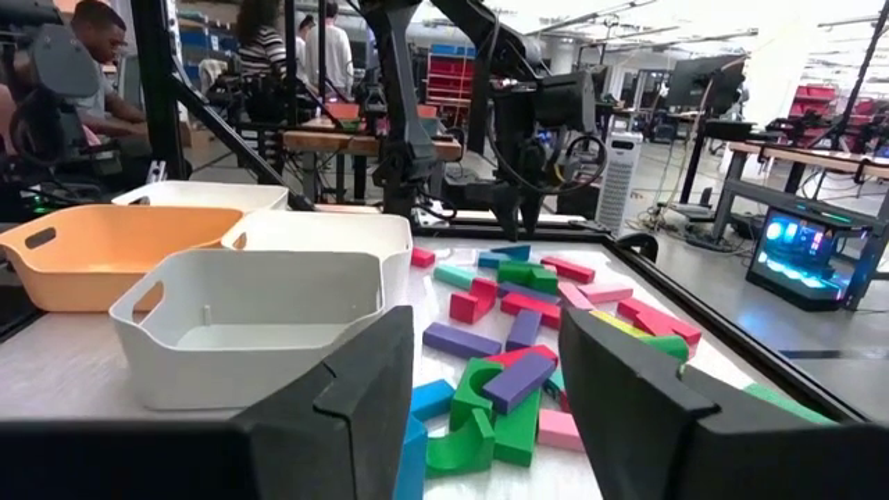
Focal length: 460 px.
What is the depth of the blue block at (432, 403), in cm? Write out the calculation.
Actual span: about 2.6 cm
Opposite edges: (426, 384), (437, 415)
Span in pixels = sqrt((437 - 426)^2 + (415 - 384)^2) = 33 px
Depth = focal length * actual span / span in pixels = 460 * 2.6 / 33 = 36.2 cm
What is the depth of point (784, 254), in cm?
297.3
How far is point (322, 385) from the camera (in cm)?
6.7
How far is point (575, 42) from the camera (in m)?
4.563
